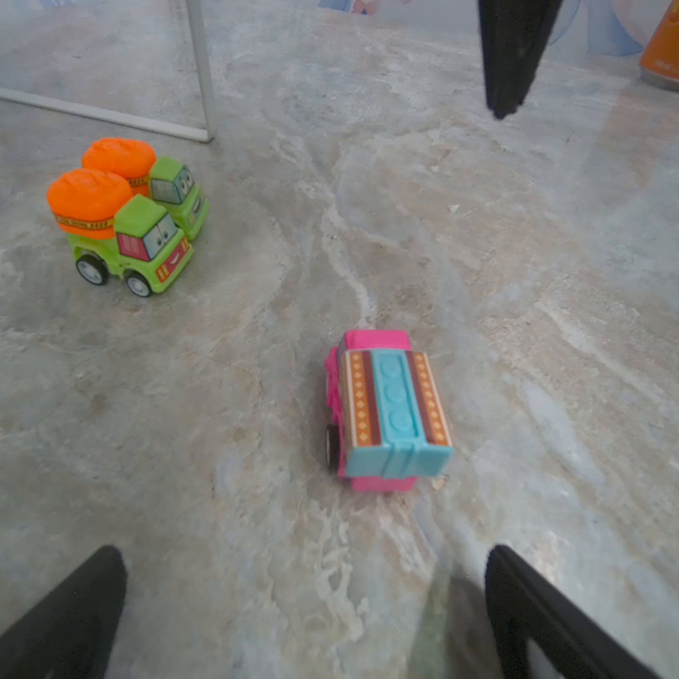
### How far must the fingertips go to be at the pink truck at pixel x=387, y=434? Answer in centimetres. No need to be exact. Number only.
4

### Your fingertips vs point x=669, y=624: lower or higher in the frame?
higher

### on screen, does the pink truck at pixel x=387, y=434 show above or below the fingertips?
above

